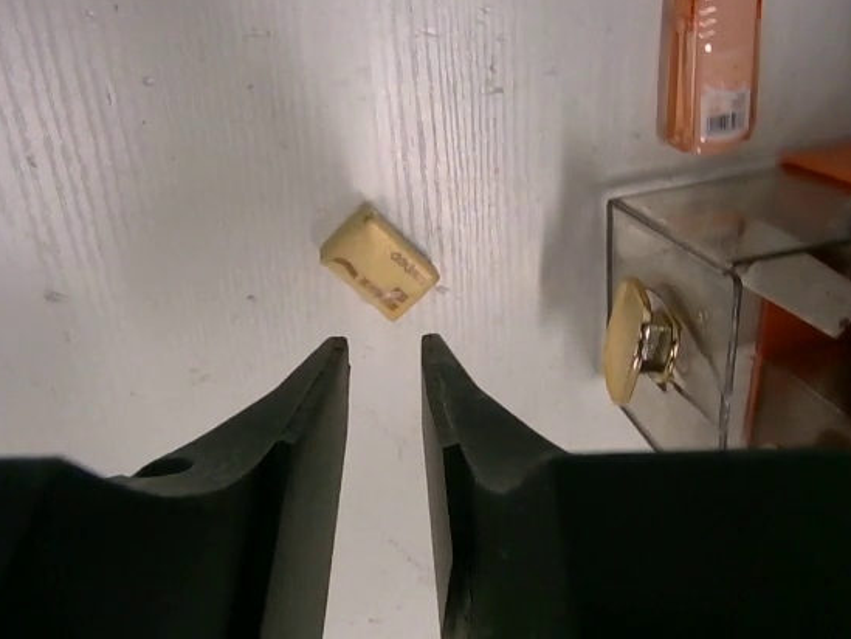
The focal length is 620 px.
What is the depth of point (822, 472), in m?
0.033
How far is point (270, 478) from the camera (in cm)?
7.3
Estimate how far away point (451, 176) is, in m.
0.195
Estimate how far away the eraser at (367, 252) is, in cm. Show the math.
Actual span ≈ 3.4 cm
Edge pixels: (340, 226), (417, 300)
Apparent span = √((417 − 340)² + (300 − 226)²) = 107 px
Depth = focal length × actual span / apparent span = 620 × 3.4 / 107 = 19.7 cm
